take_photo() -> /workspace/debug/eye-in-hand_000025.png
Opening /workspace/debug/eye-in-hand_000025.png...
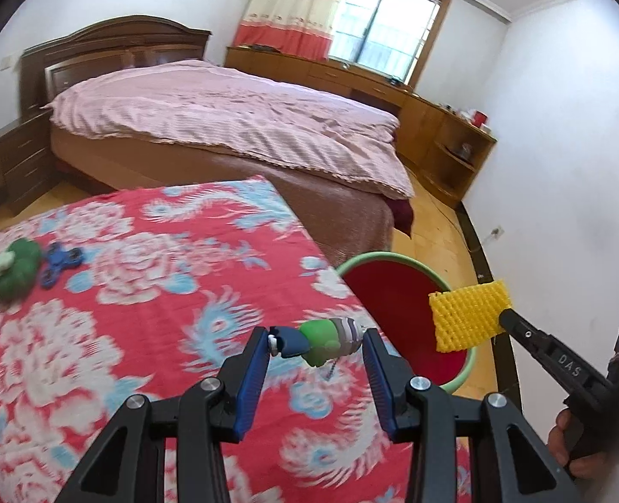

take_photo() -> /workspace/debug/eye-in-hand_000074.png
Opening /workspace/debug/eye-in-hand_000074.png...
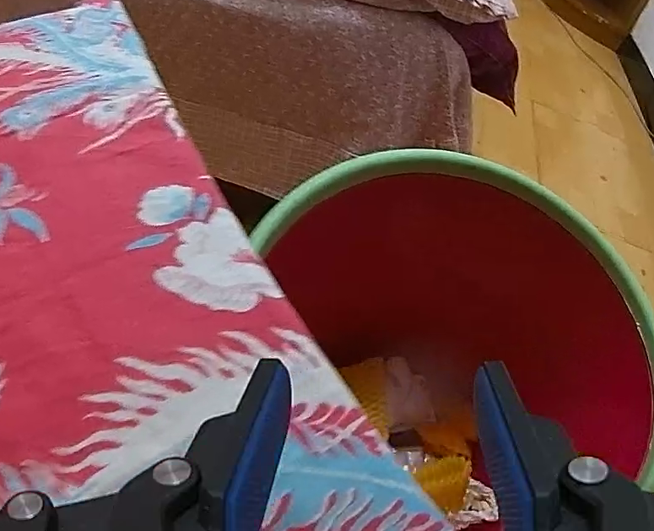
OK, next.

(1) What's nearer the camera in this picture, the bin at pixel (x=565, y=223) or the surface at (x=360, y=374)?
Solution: the bin at pixel (x=565, y=223)
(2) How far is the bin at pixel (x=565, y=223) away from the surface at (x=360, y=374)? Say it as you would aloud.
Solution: two hundred eleven millimetres
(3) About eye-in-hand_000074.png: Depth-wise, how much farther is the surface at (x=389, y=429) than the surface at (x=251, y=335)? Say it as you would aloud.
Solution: two hundred thirty-three millimetres
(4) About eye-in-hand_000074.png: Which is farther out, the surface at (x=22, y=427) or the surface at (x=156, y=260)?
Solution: the surface at (x=156, y=260)
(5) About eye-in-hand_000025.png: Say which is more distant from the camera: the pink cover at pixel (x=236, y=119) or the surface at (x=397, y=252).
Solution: the surface at (x=397, y=252)
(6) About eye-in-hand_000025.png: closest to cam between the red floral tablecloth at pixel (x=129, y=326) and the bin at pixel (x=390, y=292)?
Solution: the red floral tablecloth
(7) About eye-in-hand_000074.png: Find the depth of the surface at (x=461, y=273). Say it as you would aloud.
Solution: three hundred fifty-one millimetres
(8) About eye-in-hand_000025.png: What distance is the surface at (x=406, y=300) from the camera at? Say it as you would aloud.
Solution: four hundred fifty-one millimetres
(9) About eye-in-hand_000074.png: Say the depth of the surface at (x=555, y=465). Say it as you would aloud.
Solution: seventy-nine millimetres
